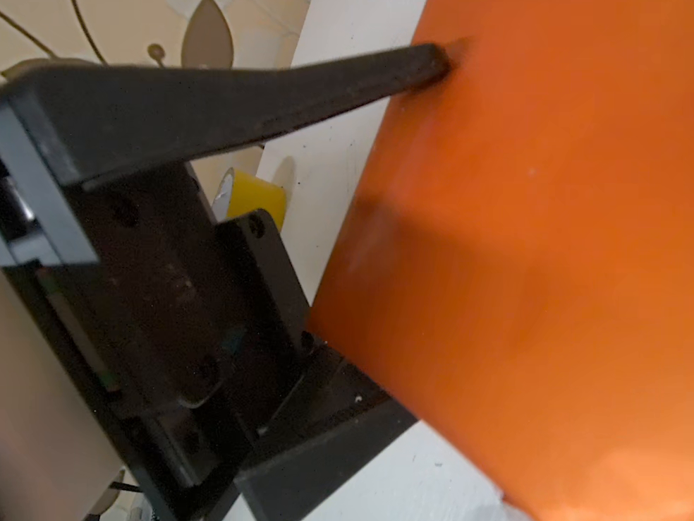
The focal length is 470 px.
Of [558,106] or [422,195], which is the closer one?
[558,106]

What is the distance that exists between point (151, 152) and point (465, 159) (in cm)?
6.2

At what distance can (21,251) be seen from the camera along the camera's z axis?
0.117 metres

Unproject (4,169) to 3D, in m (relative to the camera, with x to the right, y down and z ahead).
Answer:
(-0.069, -0.017, 0.119)

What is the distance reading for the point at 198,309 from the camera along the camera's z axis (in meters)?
0.128

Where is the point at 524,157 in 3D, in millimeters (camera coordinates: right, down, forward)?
(29, -16, 73)

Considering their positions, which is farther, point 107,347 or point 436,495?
point 436,495

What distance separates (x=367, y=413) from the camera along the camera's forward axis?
0.377ft

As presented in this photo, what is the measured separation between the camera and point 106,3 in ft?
2.063

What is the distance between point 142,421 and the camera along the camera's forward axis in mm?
129

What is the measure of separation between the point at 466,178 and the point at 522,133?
0.014m

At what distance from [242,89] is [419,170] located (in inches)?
1.52

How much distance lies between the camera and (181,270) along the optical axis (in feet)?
0.418

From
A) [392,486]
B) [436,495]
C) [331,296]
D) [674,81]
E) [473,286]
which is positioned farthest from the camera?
[392,486]

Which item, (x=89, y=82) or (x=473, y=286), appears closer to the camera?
(x=473, y=286)

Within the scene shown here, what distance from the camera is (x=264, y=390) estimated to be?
149 mm

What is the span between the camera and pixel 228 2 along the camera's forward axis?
0.669 meters

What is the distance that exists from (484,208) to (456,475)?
128 mm

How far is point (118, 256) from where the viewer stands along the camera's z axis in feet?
0.375

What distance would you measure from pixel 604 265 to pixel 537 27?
0.158 ft

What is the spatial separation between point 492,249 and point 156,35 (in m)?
0.670

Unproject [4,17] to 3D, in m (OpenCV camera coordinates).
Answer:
(-0.341, -0.231, 0.603)

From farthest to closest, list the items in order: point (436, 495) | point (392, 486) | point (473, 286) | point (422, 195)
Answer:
point (392, 486) → point (436, 495) → point (422, 195) → point (473, 286)
